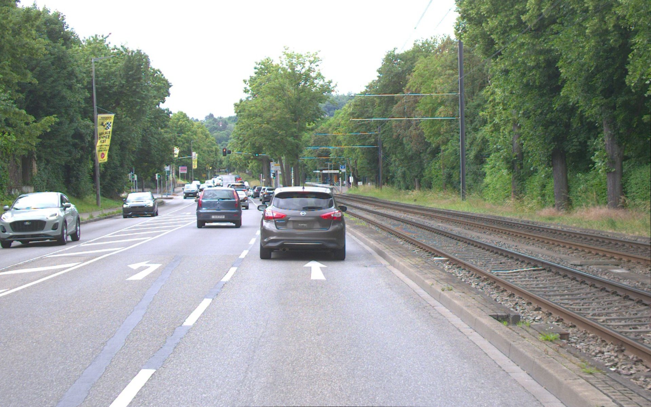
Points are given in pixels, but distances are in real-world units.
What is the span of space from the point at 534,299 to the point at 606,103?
83.5 feet

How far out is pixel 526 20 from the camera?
48.6m

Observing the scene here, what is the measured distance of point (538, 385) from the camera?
8855mm

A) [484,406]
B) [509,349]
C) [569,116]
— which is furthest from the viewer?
[569,116]

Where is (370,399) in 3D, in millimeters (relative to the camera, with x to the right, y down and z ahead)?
(336, 1411, 8264)

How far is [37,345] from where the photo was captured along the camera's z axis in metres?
11.2

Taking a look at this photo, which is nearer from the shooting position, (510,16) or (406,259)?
(406,259)

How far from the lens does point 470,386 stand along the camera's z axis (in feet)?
29.2

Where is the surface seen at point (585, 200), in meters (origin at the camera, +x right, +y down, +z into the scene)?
(10.93, 0.04, 48.45)

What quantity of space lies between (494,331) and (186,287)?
687 cm

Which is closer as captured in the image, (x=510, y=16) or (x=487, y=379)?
(x=487, y=379)

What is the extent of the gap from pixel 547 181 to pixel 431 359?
148 feet

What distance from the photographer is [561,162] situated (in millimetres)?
49002

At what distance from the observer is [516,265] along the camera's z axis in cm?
2419

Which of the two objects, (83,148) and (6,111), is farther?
(83,148)

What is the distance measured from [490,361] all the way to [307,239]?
12.7m

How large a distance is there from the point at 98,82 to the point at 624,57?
142 ft

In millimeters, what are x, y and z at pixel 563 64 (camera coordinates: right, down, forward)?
(9962, -5578, 48297)

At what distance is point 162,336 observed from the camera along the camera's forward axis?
1167cm

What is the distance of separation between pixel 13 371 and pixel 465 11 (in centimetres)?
4927

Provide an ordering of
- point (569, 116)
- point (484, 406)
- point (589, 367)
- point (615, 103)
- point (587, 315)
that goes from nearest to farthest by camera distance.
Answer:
point (484, 406) → point (589, 367) → point (587, 315) → point (615, 103) → point (569, 116)

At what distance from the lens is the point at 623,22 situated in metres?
38.2

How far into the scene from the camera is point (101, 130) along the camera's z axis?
74135mm
